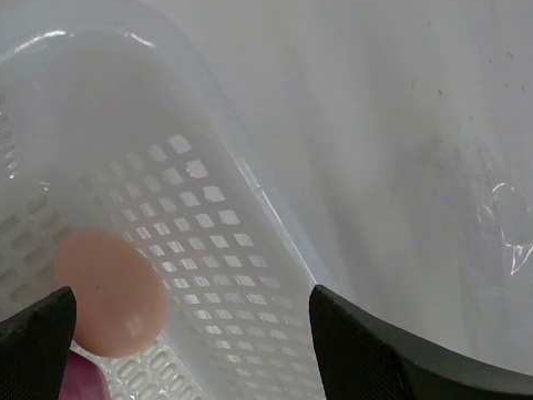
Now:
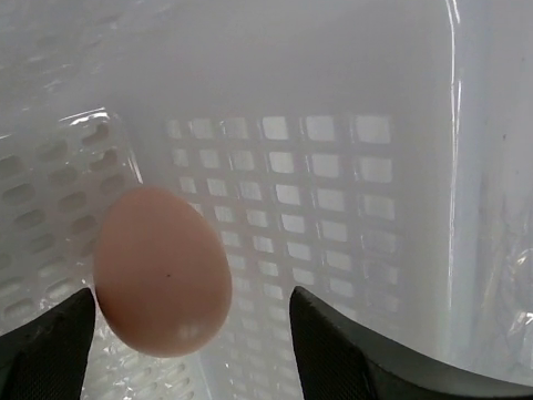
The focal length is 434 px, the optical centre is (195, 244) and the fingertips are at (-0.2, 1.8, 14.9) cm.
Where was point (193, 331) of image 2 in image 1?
[139, 329]
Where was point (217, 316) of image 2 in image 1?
[156, 314]
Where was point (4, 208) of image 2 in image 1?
out of view
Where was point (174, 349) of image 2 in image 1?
[132, 347]
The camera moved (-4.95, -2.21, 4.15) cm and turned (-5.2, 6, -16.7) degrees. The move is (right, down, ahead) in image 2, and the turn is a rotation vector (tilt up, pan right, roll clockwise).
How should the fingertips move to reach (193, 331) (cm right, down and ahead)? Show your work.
Match in image 1: (139, 329)
Lens distortion: small
Without the rotation = (139, 329) rotated by (5.2, -6, 16.7) degrees = (77, 264)
Disparity in x = 77 - 193 = -116 px
Pixels from centre = 77 - 195 = -118 px
Depth = (focal length × move right - pixels from centre × move ahead) / disparity = (434 × (-4.95) - (-118) × 4.15) / (-116) = (-2148.3 - (-489.7)) / (-116) = -1658.6 / (-116) = 14.3 cm
Right of the camera = (x - centre x) × depth / focal length = (193 - 195) × 14.3 / 434 = -0.1 cm
Down from the camera = (y - centre y) × depth / focal length = (331 - 244) × 14.3 / 434 = 2.9 cm
From the fingertips = (right, down, depth) - fingertips = (-0.1, 2.9, 14.3) - (-0.2, 1.8, 14.9) = (0.1, 1.1, -0.6) cm
Between the fingers? yes
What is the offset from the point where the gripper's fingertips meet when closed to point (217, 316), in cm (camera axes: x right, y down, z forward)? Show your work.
Match in image 1: (156, 314)
Lens distortion: small
Without the rotation = (156, 314) rotated by (5.2, -6, 16.7) degrees = (98, 255)
Disparity in x = 98 - 217 = -119 px
Pixels from centre = 98 - 195 = -97 px
Depth = (focal length × move right - pixels from centre × move ahead) / disparity = (434 × (-4.95) - (-97) × 4.15) / (-119) = (-2148.3 - (-402.55)) / (-119) = -1745.75 / (-119) = 14.7 cm
Right of the camera = (x - centre x) × depth / focal length = (217 - 195) × 14.7 / 434 = 0.7 cm
Down from the camera = (y - centre y) × depth / focal length = (316 - 244) × 14.7 / 434 = 2.4 cm
From the fingertips = (right, down, depth) - fingertips = (0.7, 2.4, 14.7) - (-0.2, 1.8, 14.9) = (0.9, 0.6, -0.2) cm
Between the fingers? yes
